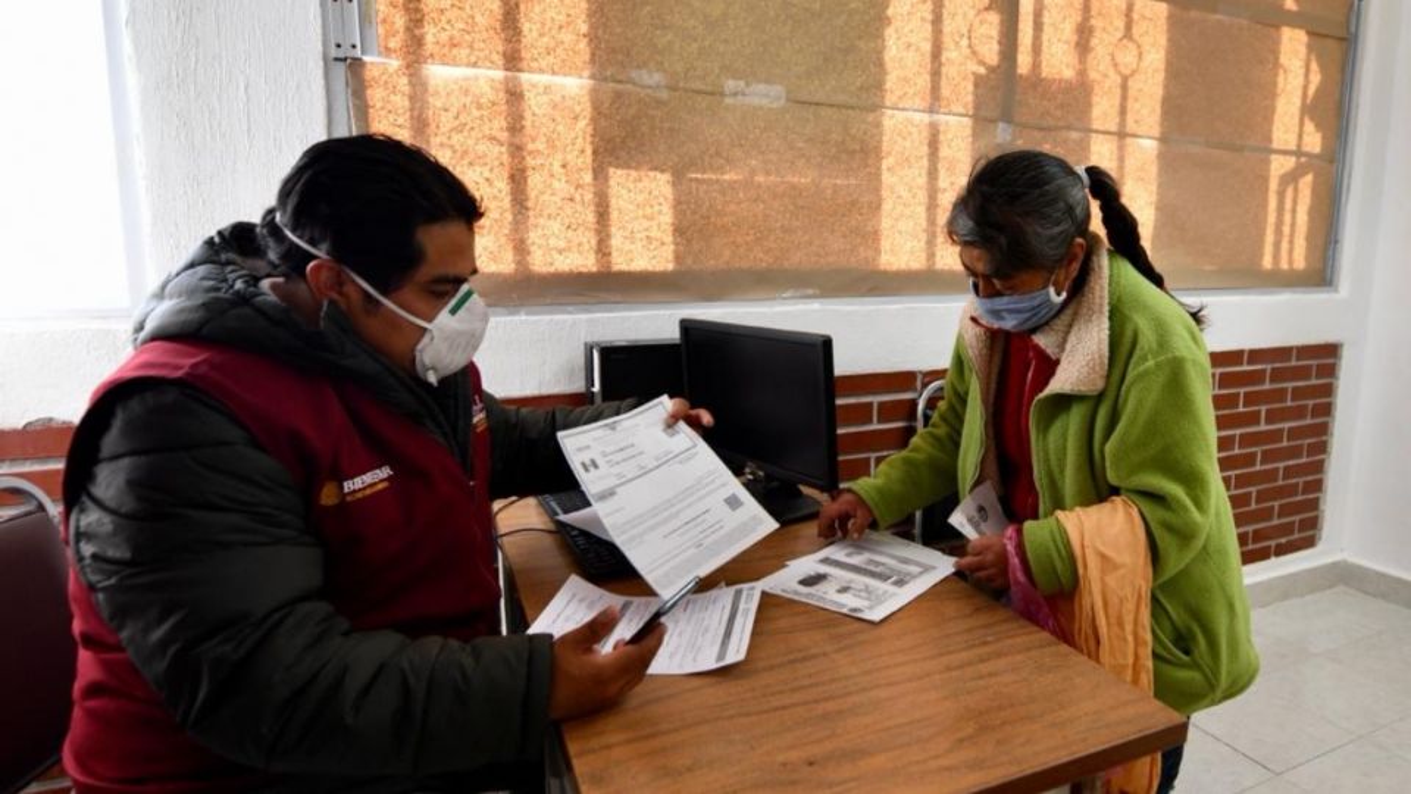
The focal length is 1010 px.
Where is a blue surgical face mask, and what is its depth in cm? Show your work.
Position in the image: (1017, 308)
Edge pixels: (975, 309), (1061, 306)
Size in pixels = sqrt((1061 - 975)**2 + (309 - 306)**2) = 86 px
True size ~ 11.8 cm
Distance from the camera = focal length * true size / size in pixels = 1010 * 11.8 / 86 = 138.6 cm
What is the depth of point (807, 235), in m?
2.138
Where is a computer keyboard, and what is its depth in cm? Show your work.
Position in the image: (584, 541)
Edge pixels: (548, 494), (618, 578)
Size in pixels = sqrt((618 - 548)**2 + (578 - 494)**2) = 109 px
True size ~ 16.0 cm
Distance from the camera = focal length * true size / size in pixels = 1010 * 16.0 / 109 = 148.3 cm
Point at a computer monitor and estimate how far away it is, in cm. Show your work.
Position in the image: (766, 408)
Edge pixels: (722, 322), (817, 510)
Size in pixels = sqrt((817 - 722)**2 + (510 - 322)**2) = 211 px
True size ~ 35.4 cm
Distance from the camera = focal length * true size / size in pixels = 1010 * 35.4 / 211 = 169.5 cm
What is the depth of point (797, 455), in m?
1.647
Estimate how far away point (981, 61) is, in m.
2.265
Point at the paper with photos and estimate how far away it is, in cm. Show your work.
Position in the image: (862, 575)
Edge pixels: (760, 584), (954, 566)
Size in pixels = sqrt((954 - 760)**2 + (584 - 566)**2) = 195 px
True size ~ 27.3 cm
Distance from the camera = focal length * true size / size in pixels = 1010 * 27.3 / 195 = 141.4 cm
